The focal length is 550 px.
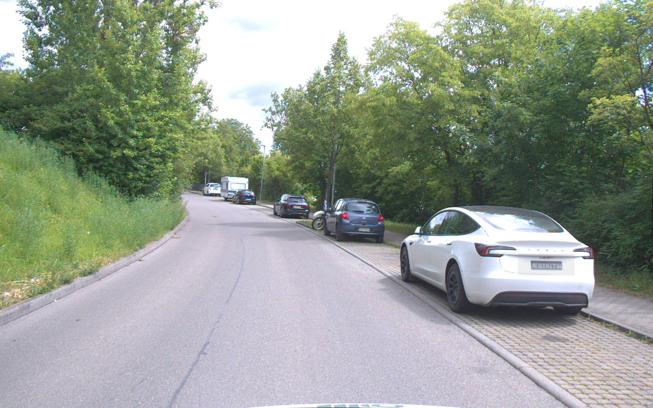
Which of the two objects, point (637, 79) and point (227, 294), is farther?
point (637, 79)

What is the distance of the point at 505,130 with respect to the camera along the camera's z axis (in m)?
15.4

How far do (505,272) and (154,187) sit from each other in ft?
58.5

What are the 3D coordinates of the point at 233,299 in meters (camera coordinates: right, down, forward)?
(-1.52, 1.45, 8.47)

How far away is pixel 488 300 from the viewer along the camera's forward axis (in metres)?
7.11

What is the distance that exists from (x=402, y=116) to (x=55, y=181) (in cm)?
1186

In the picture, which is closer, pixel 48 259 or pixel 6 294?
pixel 6 294

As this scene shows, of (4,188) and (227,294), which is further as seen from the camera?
(4,188)

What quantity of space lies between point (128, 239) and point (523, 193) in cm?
1149

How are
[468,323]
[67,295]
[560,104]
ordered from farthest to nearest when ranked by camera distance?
[560,104] → [67,295] → [468,323]

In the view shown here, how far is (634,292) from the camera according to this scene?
31.4ft

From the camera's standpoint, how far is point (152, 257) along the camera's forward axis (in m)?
13.8

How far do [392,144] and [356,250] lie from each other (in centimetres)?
609

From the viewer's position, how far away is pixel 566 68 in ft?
49.9

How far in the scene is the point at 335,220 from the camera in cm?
1920

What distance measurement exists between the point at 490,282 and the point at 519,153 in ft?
27.4

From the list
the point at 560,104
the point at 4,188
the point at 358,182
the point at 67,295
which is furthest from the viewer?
the point at 358,182

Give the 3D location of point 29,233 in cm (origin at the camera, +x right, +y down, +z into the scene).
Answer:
(-509, 52, 925)

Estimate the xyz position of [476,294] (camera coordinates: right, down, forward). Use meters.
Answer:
(1.90, 1.18, 7.21)

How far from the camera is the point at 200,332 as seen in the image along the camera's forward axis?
6418 millimetres

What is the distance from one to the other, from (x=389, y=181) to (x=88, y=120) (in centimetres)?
1793

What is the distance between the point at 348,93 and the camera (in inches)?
1088

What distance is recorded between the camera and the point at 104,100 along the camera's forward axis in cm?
2221
